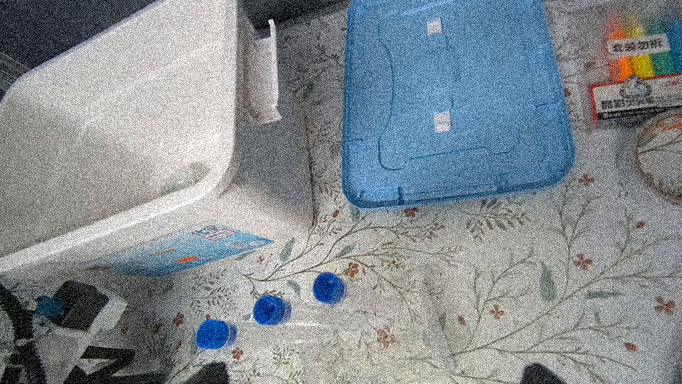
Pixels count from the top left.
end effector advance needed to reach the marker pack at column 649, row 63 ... 25.5cm.
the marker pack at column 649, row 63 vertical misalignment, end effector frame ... Up 7.3cm.
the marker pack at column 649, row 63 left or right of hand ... Right.
